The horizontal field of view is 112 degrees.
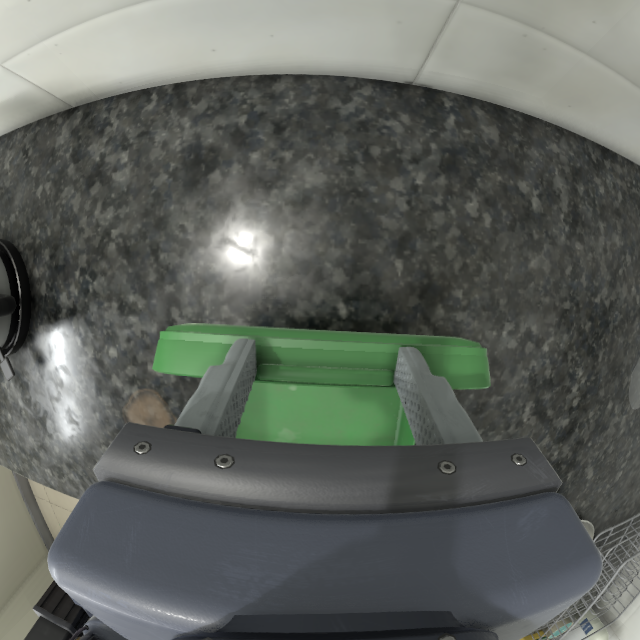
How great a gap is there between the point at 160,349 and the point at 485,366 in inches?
7.40

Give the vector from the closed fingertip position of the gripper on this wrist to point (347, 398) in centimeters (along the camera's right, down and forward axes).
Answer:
(2.7, 6.5, 18.8)

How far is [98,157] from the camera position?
1.010 feet

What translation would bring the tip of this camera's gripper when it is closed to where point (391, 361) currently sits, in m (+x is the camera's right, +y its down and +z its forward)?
(0.034, 0.001, 0.006)

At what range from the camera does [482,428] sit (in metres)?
0.36

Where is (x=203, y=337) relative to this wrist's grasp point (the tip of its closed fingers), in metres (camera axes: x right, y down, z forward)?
(-0.066, -0.011, 0.006)

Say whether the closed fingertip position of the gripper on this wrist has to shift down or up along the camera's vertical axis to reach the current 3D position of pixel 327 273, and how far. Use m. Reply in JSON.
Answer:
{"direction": "up", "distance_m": 0.068}

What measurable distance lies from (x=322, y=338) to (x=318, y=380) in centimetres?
2.4

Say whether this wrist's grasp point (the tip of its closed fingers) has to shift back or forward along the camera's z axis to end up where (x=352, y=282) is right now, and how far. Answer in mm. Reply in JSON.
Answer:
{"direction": "forward", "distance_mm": 173}

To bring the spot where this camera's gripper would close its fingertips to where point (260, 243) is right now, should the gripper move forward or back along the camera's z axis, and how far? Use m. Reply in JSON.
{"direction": "forward", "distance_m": 0.166}

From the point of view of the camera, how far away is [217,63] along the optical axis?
267 millimetres

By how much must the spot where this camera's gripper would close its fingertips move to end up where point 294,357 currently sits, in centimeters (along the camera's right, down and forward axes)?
(-1.6, -0.1, 0.5)

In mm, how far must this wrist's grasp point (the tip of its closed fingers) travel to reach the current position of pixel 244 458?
98

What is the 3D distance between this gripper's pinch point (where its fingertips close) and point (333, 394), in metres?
0.20

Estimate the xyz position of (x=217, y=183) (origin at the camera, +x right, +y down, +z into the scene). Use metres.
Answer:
(-0.109, -0.146, 0.318)

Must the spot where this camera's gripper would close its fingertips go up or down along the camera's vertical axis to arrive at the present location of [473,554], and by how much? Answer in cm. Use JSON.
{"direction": "down", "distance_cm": 2.1}

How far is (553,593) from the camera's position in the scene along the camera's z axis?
0.03 m

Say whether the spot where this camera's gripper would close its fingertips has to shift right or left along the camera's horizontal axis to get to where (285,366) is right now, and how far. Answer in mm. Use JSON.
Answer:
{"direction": "left", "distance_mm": 20}

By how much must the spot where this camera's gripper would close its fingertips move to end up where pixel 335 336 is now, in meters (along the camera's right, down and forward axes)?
(0.005, -0.012, 0.011)

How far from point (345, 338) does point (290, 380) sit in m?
0.04
